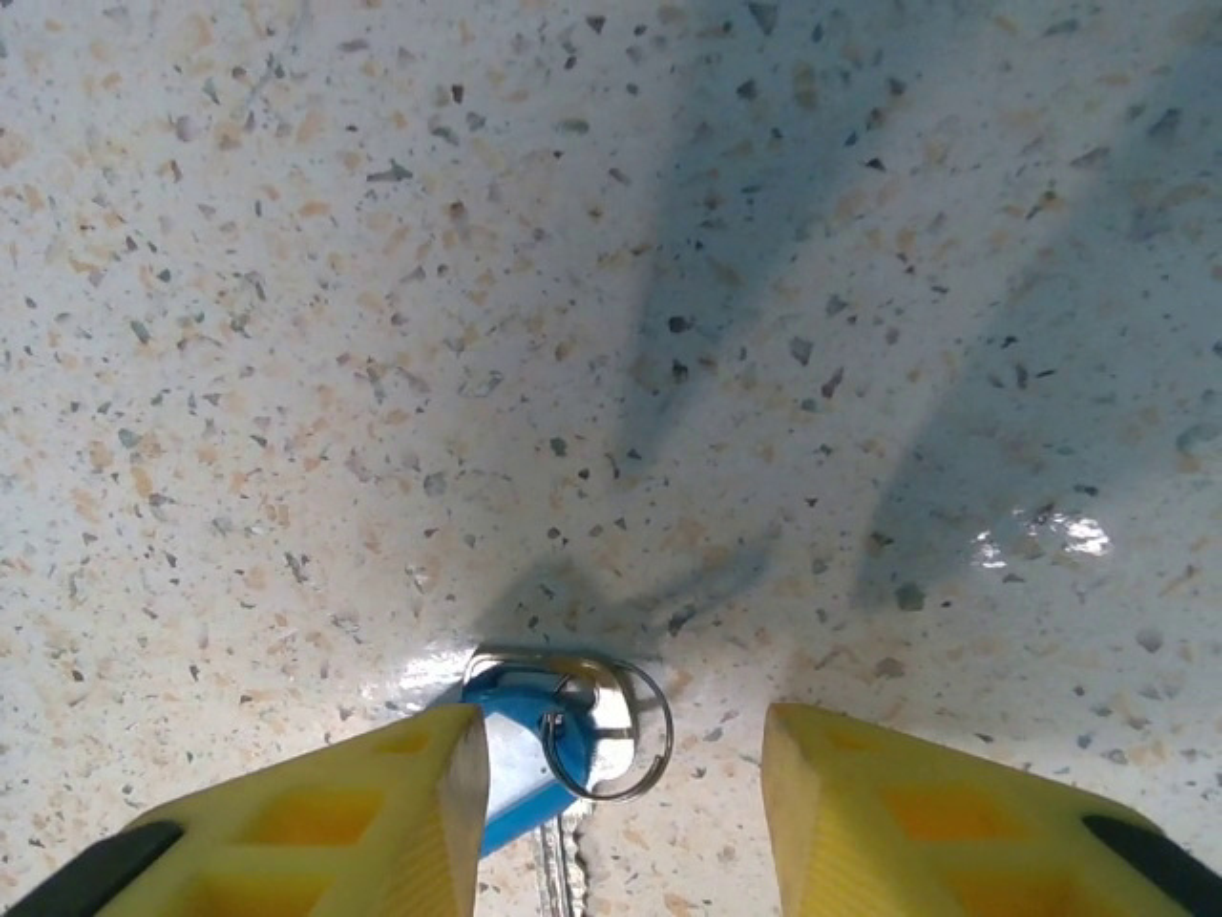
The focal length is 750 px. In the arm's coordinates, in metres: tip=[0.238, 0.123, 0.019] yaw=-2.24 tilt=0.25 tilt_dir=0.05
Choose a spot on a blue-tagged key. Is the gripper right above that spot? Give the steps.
Blue-tagged key: at (520, 774)
Spot straight below the gripper: (635, 703)
Offset right in the image ≈ -0.016 m
Offset up in the image ≈ -0.013 m
Image right, in the arm's axes = (cos(yaw), sin(yaw)) = (cos(-2.24), sin(-2.24)) = (-0.620, -0.784)
Image up, in the arm's axes = (-sin(yaw), cos(yaw)) = (0.784, -0.620)
Move = offset right · image right + offset up · image up = -0.016 · (-0.620, -0.784) + (-0.013) · (0.784, -0.620) = (0.000, 0.021) m
Goal = tip + move = (0.238, 0.123) + (0.000, 0.021) = (0.238, 0.144) m
Length of the move = √(0.000² + 0.021²) = 0.021 m
Lined up (within 0.02 m)? 0.021 ≥ 0.02, so no
